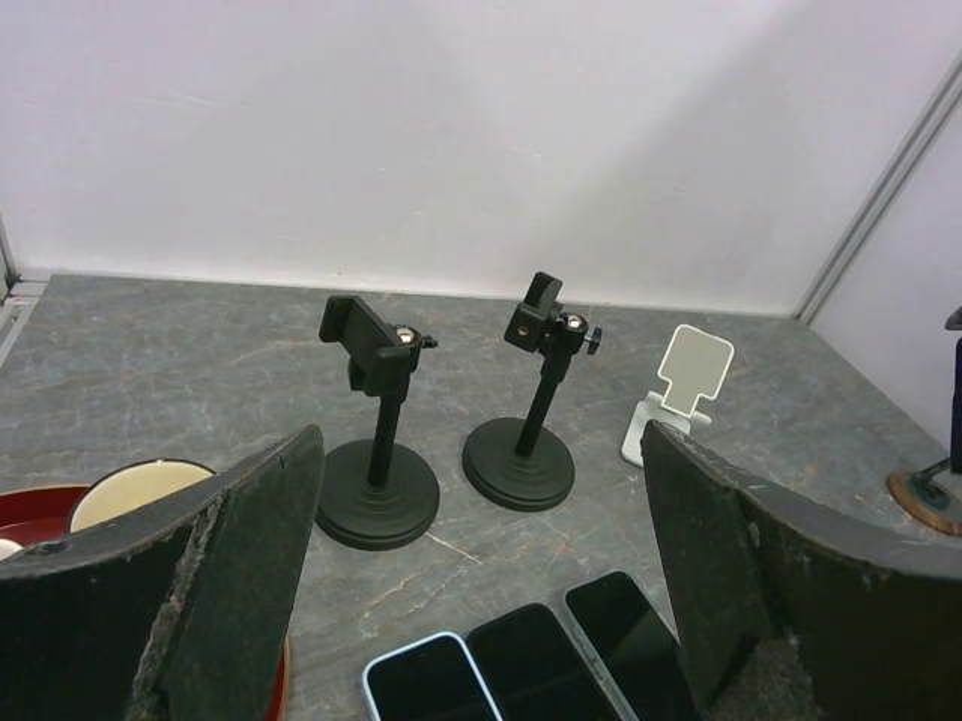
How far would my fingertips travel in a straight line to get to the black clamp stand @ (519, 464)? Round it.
It's 42 centimeters.
